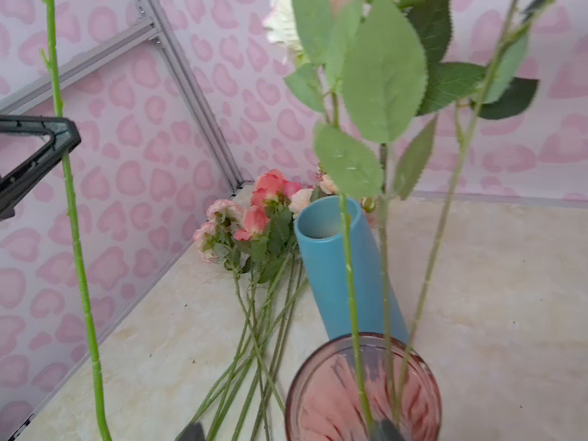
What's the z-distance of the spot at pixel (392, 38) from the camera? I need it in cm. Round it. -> 20cm
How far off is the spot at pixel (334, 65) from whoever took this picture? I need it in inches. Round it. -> 9in
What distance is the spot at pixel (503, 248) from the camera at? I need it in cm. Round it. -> 55cm
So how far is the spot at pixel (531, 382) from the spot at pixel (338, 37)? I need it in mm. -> 396mm
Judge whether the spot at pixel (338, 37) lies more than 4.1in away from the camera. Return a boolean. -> True
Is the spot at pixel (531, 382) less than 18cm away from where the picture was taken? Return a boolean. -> False
